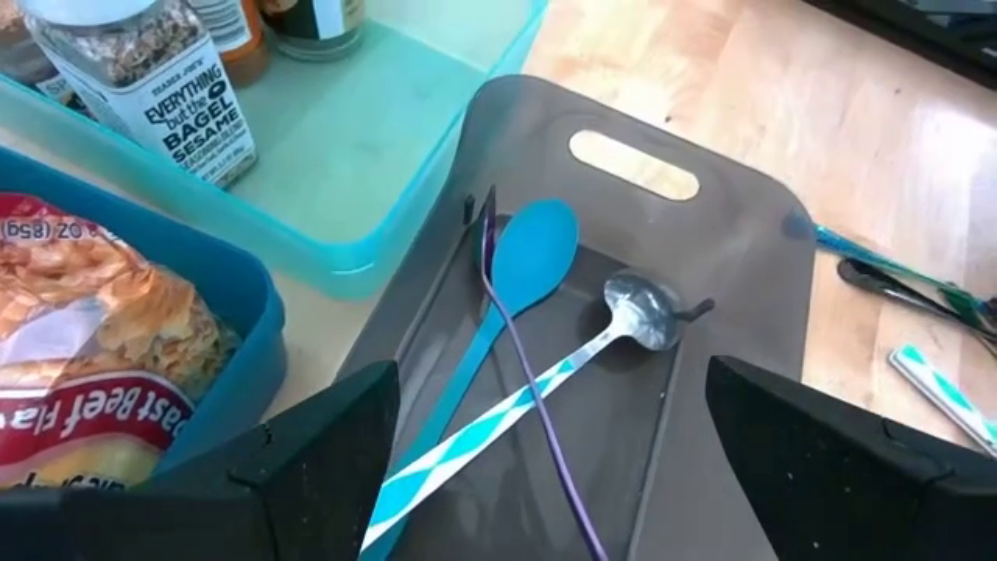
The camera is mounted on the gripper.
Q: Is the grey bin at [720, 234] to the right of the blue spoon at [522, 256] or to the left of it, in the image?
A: Right.
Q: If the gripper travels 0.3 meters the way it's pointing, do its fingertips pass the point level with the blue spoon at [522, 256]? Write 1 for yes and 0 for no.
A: 1
